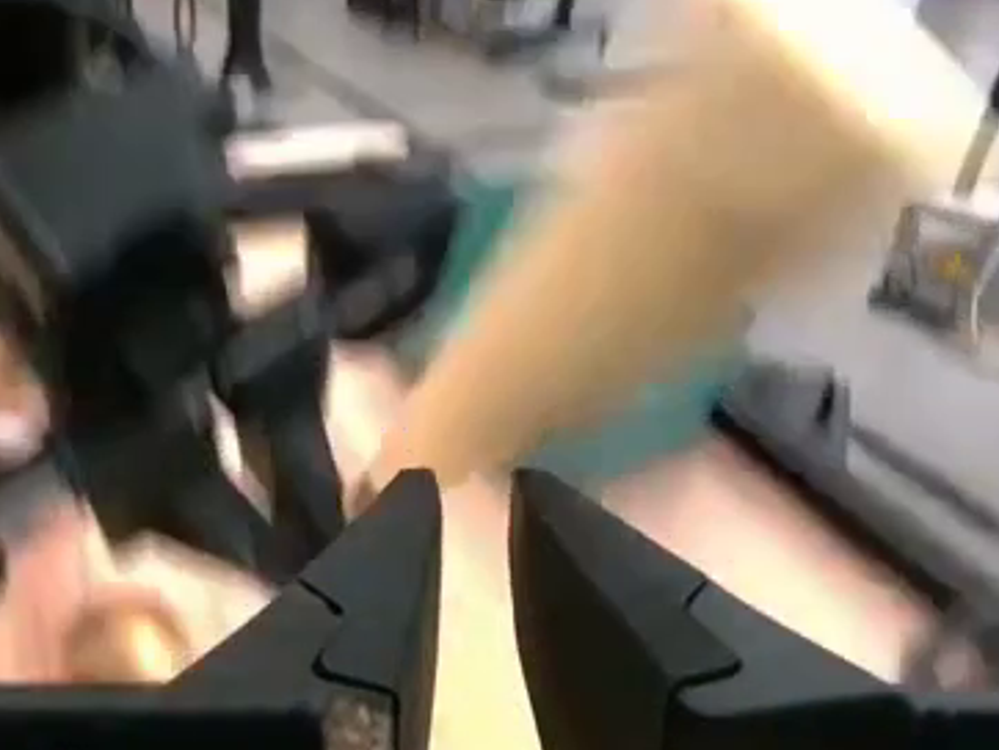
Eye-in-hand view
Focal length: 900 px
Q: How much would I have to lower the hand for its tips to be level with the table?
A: ~209 mm
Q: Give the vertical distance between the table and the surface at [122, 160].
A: ~213 mm
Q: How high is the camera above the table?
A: ~281 mm
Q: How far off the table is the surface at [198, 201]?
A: ~203 mm
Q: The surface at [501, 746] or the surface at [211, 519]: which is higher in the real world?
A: the surface at [211, 519]
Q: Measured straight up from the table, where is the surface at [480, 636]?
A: ~0 mm
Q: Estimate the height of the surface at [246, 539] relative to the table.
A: ~124 mm
